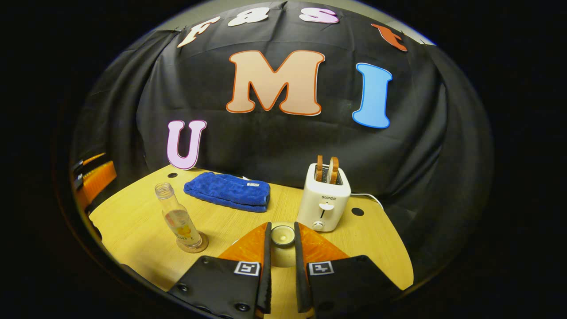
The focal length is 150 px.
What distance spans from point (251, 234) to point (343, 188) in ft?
0.97

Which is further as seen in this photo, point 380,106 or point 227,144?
point 227,144

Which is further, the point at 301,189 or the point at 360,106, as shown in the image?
the point at 301,189

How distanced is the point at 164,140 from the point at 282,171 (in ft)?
2.77

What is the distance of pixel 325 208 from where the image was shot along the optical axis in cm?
32.6

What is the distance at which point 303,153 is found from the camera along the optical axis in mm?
589

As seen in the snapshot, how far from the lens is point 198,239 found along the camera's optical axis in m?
0.26

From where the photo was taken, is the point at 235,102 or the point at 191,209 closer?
the point at 191,209

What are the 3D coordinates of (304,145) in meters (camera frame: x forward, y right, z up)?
(0.573, 0.085, 0.086)

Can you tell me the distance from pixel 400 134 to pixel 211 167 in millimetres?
956

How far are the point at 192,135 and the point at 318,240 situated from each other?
81.8 cm

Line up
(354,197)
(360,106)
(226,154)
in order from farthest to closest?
(226,154)
(354,197)
(360,106)

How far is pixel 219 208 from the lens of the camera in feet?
1.46

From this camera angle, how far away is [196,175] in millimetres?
635

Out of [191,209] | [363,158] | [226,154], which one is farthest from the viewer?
[226,154]

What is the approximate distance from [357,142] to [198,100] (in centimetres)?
78.7

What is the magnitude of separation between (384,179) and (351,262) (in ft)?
1.96

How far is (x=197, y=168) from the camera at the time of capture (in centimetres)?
71.8

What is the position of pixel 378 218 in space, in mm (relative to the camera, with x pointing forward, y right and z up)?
(434, 372, -245)

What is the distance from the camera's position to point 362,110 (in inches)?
17.73

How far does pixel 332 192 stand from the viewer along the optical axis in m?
0.33

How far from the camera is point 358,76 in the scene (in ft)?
1.31

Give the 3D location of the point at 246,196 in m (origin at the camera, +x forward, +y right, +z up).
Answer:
(0.477, -0.134, -0.132)
